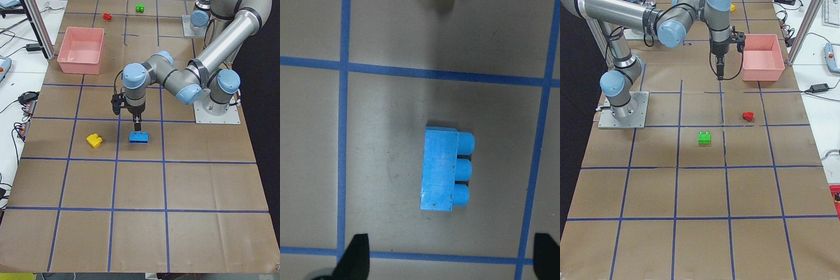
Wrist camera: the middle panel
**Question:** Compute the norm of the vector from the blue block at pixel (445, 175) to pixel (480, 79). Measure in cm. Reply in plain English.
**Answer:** Straight-line distance, the blue block at pixel (445, 175) to pixel (480, 79): 12.1 cm.

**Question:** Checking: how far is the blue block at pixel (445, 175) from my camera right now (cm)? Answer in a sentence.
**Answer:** Measured from the camera, the blue block at pixel (445, 175) is 30.9 cm away.

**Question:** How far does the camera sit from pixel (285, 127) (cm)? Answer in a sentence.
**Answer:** Measured from the camera, pixel (285, 127) is 33.0 cm away.

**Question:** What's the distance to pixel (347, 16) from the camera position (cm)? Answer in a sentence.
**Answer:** From the lens, pixel (347, 16) is about 30.6 cm away.

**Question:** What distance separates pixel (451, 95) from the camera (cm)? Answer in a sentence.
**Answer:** From the look of it, pixel (451, 95) is 32.2 cm from the camera.

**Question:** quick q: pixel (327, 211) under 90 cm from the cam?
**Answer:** yes

